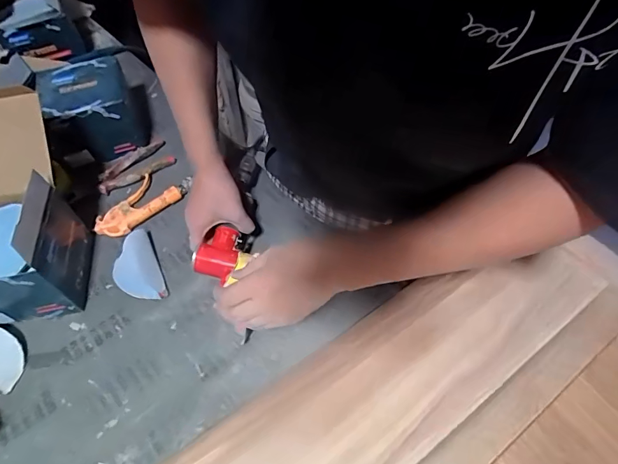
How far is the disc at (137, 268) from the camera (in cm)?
56.1
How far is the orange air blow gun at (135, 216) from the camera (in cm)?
61.7
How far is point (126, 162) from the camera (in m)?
0.663
